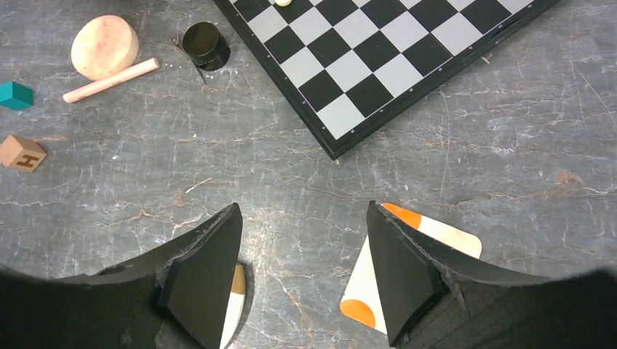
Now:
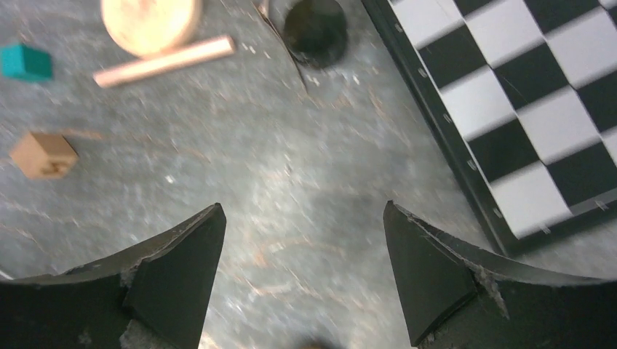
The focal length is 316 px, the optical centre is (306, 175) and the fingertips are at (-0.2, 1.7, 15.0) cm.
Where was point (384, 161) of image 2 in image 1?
[257, 116]
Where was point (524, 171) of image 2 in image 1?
[335, 100]
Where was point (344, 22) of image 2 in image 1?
[225, 40]
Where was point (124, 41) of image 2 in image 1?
[84, 70]
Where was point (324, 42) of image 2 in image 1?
[213, 52]
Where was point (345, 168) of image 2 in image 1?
[233, 126]
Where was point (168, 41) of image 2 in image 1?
[114, 66]
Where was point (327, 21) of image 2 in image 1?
[213, 40]
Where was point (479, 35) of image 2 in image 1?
[297, 31]
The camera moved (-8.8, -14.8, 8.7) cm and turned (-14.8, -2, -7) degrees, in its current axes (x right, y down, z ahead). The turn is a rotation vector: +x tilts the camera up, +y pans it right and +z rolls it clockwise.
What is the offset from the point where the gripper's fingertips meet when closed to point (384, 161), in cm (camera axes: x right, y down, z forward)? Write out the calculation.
Match in image 1: (257, 116)
Lens distortion: small
Without the rotation = (257, 116) rotated by (14.8, 2, 7) degrees = (278, 20)
Disparity in y = 20 − 161 = -141 px
Pixels from centre = 20 − 175 = -155 px
Depth = (focal length × move down − pixels from centre × move ahead) ÷ disparity = (316 × (-14.8) − (-155) × 8.7) ÷ (-141) = (-4676.8 − (-1348.5)) ÷ (-141) = -3328.3 ÷ (-141) = 23.6 cm
Right of the camera = (x − centre x) × depth ÷ focal length = (384 − 306) × 23.6 ÷ 316 = 5.8 cm
Down from the camera = (y − centre y) × depth ÷ focal length = (161 − 175) × 23.6 ÷ 316 = -1.0 cm
Offset = (right, down, depth) − fingertips = (5.8, -1.0, 23.6) − (-0.2, 1.7, 15.0) = (6.0, -2.7, 8.6) cm
Between the fingers? no
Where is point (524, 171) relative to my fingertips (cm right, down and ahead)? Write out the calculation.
Match in image 1: (335, 100)
Lens distortion: small
Without the rotation = (335, 100) rotated by (14.8, 2, 7) degrees = (365, 11)
Disparity in y = 11 − 171 = -160 px
Pixels from centre = 11 − 175 = -164 px
Depth = (focal length × move down − pixels from centre × move ahead) ÷ disparity = (316 × (-14.8) − (-164) × 8.7) ÷ (-160) = (-4676.8 − (-1426.8)) ÷ (-160) = -3250 ÷ (-160) = 20.3 cm
Right of the camera = (x − centre x) × depth ÷ focal length = (524 − 306) × 20.3 ÷ 316 = 14.0 cm
Down from the camera = (y − centre y) × depth ÷ focal length = (171 − 175) × 20.3 ÷ 316 = -0.3 cm
Offset = (right, down, depth) − fingertips = (14.0, -0.3, 20.3) − (-0.2, 1.7, 15.0) = (14.2, -2.0, 5.3) cm
Between the fingers? no
